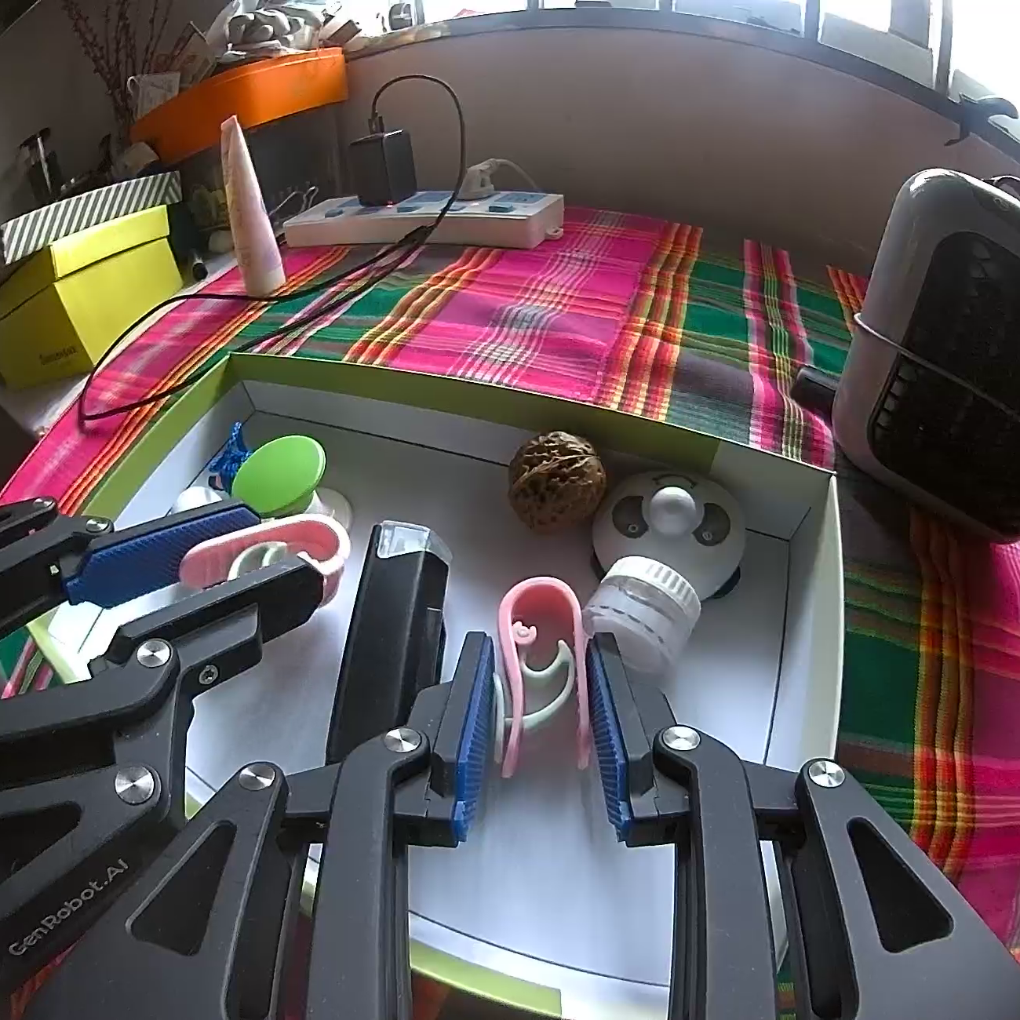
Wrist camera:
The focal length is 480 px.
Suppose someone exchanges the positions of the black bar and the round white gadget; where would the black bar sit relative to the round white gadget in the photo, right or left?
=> right
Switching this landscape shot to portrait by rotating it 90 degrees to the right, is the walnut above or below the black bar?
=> below
